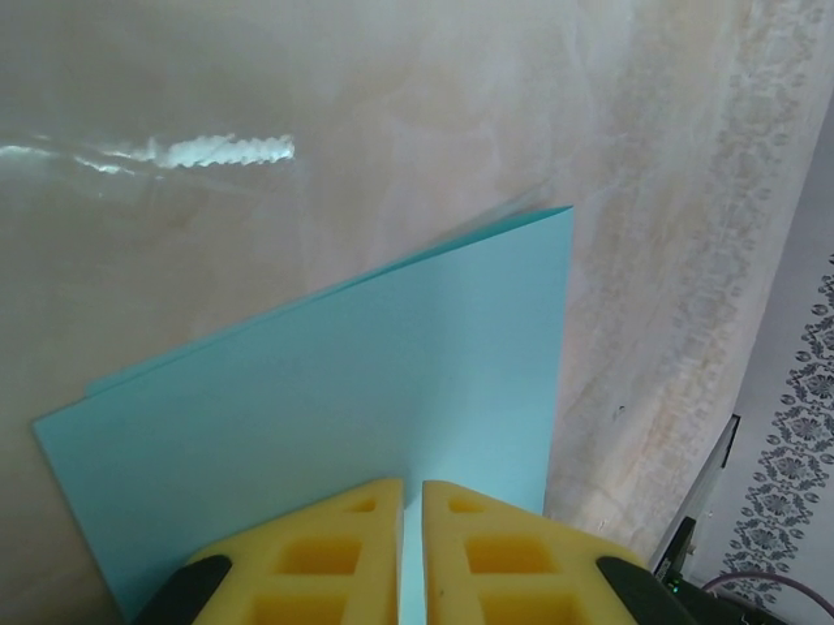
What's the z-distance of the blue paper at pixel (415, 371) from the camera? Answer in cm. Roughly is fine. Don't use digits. Nine centimetres.
